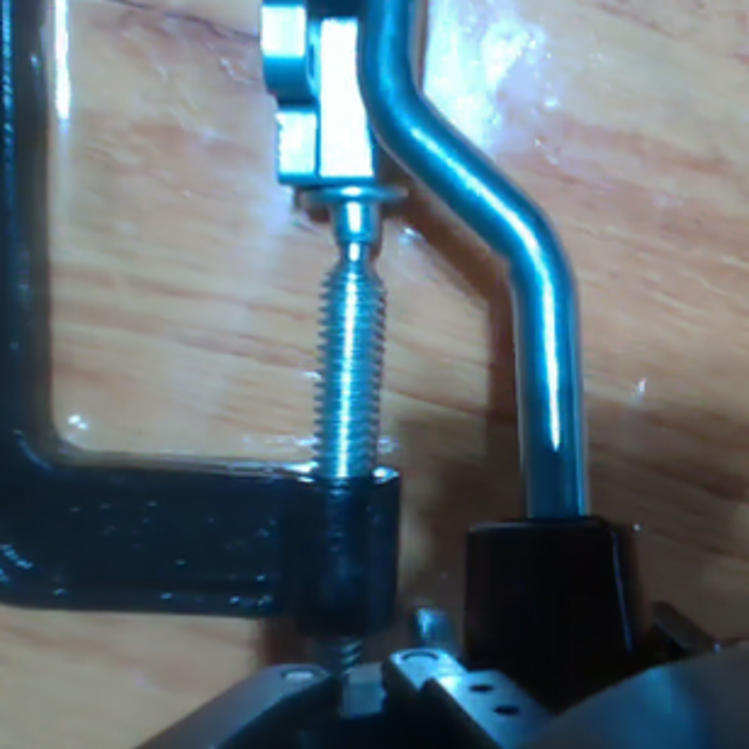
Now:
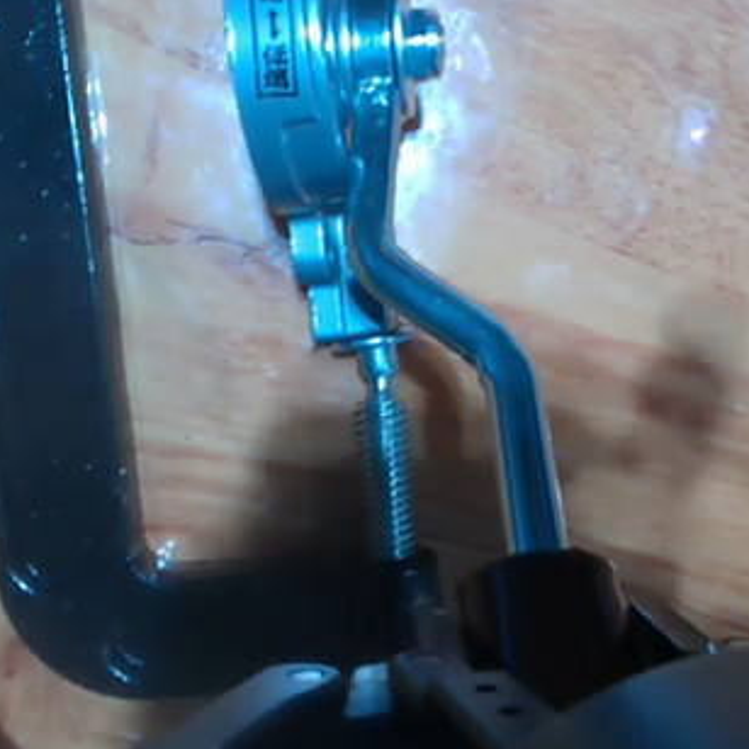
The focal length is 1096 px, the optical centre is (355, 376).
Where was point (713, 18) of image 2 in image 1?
out of view
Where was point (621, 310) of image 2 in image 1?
[612, 89]
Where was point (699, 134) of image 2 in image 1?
out of view
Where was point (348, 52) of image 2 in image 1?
out of view
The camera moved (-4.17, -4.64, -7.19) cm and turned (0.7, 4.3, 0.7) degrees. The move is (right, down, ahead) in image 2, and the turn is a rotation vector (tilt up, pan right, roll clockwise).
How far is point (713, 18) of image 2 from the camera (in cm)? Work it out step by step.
Match in image 1: out of view, so can't triangulate
Estimated depth: about 33.5 cm
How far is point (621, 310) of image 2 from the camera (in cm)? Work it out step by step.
Match in image 1: (612, 89)
Lens distortion: small
Corrected for the turn = (612, 89) rotated by (-0.7, -4.3, -0.7) degrees = (523, 105)
Shift in y = 105 - 310 = -205 px
Pixels from centre = 105 - 376 = -271 px
Depth = (focal length * move down - pixels from centre * move ahead) / shift = (1096 * (-4.64) - (-271) * (-7.19)) / (-205) = (-5085.44 - 1948.49) / (-205) = -7033.93 / (-205) = 34.3 cm
